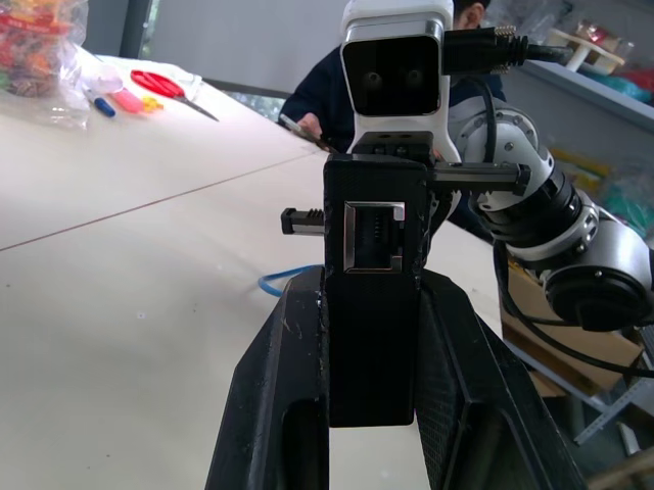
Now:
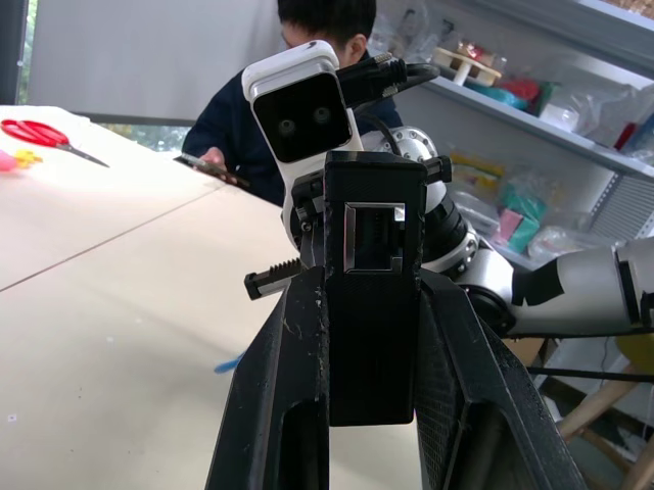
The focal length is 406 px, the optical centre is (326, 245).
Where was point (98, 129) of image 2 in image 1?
[208, 87]
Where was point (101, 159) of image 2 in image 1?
[211, 113]
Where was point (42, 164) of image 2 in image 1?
[162, 111]
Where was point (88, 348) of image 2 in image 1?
[200, 270]
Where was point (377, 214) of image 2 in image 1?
moved
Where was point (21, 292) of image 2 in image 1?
[147, 214]
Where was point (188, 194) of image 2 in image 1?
[286, 154]
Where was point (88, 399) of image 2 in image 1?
[201, 312]
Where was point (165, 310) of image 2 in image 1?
[266, 251]
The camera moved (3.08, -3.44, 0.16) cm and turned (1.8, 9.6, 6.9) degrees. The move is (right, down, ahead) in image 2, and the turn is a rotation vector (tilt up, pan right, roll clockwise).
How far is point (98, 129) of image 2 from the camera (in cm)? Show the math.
In image 1: (208, 87)
Lens distortion: small
Without the rotation = (208, 87) rotated by (-1.8, -9.6, -6.9) degrees = (113, 111)
Shift in y = 111 - 129 = -18 px
Pixels from centre = 111 - 245 = -134 px
Depth = (focal length * move down - pixels from centre * move ahead) / shift = (406 * (-3.44) - (-134) * 0.16) / (-18) = (-1396.64 - (-21.44)) / (-18) = -1375.2 / (-18) = 76.4 cm
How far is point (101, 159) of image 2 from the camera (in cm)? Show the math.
In image 1: (211, 113)
Lens distortion: small
Without the rotation = (211, 113) rotated by (-1.8, -9.6, -6.9) degrees = (119, 138)
Shift in y = 138 - 159 = -21 px
Pixels from centre = 138 - 245 = -107 px
Depth = (focal length * move down - pixels from centre * move ahead) / shift = (406 * (-3.44) - (-107) * 0.16) / (-21) = (-1396.64 - (-17.12)) / (-21) = -1379.52 / (-21) = 65.7 cm
